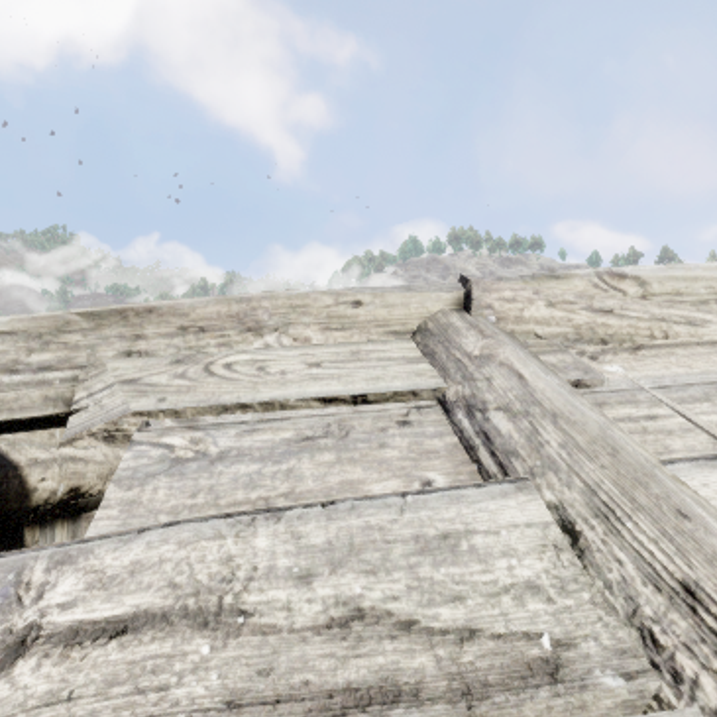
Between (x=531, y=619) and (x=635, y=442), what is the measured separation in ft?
2.14

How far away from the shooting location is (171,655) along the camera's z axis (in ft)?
3.48

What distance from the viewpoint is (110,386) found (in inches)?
86.6

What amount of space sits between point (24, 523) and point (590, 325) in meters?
3.27

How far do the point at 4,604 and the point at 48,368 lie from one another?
4.57 feet

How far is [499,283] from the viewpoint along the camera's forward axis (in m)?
2.51

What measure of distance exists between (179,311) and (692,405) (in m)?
1.86

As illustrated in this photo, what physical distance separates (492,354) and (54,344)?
5.49 ft

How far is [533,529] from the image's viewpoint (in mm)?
1281

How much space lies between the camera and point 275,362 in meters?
2.32

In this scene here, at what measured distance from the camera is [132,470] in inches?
66.5

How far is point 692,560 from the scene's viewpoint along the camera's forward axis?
1.07 metres

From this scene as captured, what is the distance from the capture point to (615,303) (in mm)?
2503

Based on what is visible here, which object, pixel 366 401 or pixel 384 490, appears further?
pixel 366 401

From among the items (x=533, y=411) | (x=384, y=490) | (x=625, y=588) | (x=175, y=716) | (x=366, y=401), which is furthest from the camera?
(x=366, y=401)

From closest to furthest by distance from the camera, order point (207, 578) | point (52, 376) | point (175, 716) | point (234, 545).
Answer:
point (175, 716), point (207, 578), point (234, 545), point (52, 376)

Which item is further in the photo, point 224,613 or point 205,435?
point 205,435

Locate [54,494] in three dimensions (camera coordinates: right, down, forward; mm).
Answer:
(-1837, 812, 3842)

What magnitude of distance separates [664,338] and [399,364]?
1.09 m

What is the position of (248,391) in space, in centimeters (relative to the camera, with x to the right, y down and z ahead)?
(-36, 11, 207)

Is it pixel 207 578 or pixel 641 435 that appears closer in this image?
pixel 207 578

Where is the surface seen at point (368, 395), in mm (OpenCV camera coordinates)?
(30, 117, 2005)

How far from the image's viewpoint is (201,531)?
1356 mm
